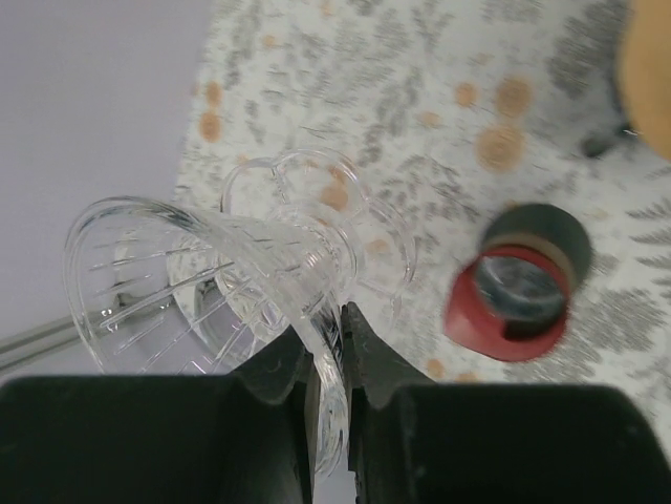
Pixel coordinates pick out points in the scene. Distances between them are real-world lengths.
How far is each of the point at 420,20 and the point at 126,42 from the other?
300 millimetres

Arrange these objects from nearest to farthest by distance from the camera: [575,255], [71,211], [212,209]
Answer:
[575,255] < [71,211] < [212,209]

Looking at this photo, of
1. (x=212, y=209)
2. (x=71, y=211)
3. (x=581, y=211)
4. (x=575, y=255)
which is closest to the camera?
(x=575, y=255)

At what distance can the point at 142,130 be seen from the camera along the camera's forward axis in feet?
1.625

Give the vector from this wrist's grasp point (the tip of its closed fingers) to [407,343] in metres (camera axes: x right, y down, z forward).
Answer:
(0.080, 0.078, 0.303)

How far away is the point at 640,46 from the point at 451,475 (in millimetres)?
183

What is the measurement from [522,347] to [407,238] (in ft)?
0.634

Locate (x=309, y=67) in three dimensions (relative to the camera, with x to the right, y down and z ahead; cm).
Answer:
(-2.8, -19.5, 42.3)

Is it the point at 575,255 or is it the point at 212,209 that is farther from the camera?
the point at 212,209

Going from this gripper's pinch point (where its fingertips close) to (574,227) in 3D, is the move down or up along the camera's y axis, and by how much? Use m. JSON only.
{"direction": "up", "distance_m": 0.042}

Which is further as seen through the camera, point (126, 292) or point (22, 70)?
point (22, 70)

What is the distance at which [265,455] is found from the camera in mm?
57

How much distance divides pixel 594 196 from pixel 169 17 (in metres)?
0.457

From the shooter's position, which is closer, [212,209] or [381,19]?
[381,19]

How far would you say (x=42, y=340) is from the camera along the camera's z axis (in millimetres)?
529

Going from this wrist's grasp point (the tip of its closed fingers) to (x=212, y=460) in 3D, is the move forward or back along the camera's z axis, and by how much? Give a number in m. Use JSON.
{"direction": "back", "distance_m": 0.107}

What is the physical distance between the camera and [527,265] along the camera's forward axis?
23.8 centimetres

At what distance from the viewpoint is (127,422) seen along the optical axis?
0.103 ft

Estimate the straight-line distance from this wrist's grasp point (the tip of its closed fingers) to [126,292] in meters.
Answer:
0.076

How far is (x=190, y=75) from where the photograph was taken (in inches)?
19.80

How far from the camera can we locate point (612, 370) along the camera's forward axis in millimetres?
347

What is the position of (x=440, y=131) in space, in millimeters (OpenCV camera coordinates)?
(94, -113, 370)

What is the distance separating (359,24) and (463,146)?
153mm

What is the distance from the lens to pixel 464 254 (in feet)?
1.277

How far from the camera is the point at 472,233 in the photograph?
0.380 m

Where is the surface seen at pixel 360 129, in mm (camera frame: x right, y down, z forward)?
(23, -127, 412)

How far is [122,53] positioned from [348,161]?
0.862 ft
